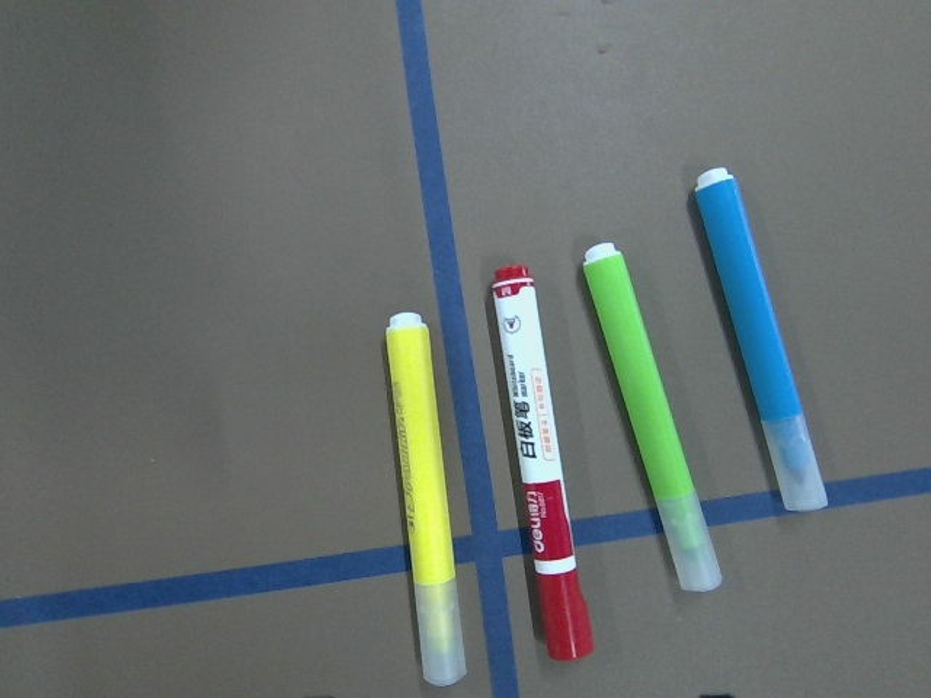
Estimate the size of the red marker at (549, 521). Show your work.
Actual size ≈ 14.4 cm
Endpoints: (507, 268), (572, 660)
Apparent size = √((572 - 507)² + (660 - 268)²) = 397 px
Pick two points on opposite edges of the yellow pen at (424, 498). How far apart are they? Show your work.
Actual size ≈ 1.5 cm
Endpoints: (405, 501), (445, 496)
Apparent size = √((445 - 405)² + (501 - 496)²) = 40 px
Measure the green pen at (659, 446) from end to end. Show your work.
Actual size ≈ 13.3 cm
Endpoints: (597, 244), (704, 589)
Apparent size = √((704 - 597)² + (589 - 244)²) = 361 px
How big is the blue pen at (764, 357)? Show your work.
Actual size ≈ 13.3 cm
Endpoints: (711, 171), (808, 509)
Apparent size = √((808 - 711)² + (509 - 171)²) = 352 px
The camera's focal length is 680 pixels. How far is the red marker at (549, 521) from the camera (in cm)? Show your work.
Depth = focal length × actual size / apparent size = 680 × 14.4 / 397 = 24.7 cm
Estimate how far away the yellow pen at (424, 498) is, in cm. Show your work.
Depth = focal length × actual size / apparent size = 680 × 1.5 / 40 = 25.5 cm
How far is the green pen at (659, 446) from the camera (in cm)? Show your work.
Depth = focal length × actual size / apparent size = 680 × 13.3 / 361 = 25.1 cm
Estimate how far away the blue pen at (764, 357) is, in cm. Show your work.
Depth = focal length × actual size / apparent size = 680 × 13.3 / 352 = 25.7 cm
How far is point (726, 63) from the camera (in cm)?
27.2
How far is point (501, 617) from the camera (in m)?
0.255
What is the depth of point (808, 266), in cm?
26.9
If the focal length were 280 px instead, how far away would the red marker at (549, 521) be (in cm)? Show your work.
Depth = focal length × actual size / apparent size = 280 × 14.4 / 397 = 10.2 cm
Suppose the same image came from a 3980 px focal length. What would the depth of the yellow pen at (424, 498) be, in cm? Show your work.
Depth = focal length × actual size / apparent size = 3980 × 1.5 / 40 = 149.2 cm
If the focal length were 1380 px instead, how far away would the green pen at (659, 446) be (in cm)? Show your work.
Depth = focal length × actual size / apparent size = 1380 × 13.3 / 361 = 50.8 cm
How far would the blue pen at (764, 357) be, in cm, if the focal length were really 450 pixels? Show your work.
Depth = focal length × actual size / apparent size = 450 × 13.3 / 352 = 17.0 cm
